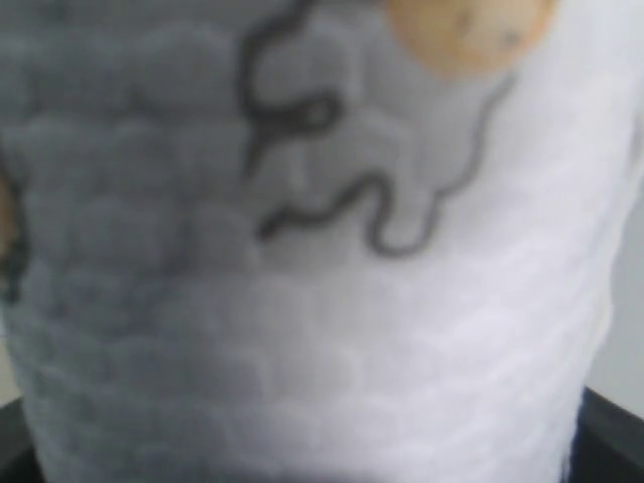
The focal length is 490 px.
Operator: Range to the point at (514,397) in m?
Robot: 0.063 m
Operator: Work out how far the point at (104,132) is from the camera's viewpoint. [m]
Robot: 0.048 m
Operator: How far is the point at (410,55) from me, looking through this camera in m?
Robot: 0.046 m
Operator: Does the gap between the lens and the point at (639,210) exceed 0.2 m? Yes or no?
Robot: yes
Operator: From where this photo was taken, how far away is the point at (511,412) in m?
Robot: 0.063 m
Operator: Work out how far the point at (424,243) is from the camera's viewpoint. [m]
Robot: 0.052 m
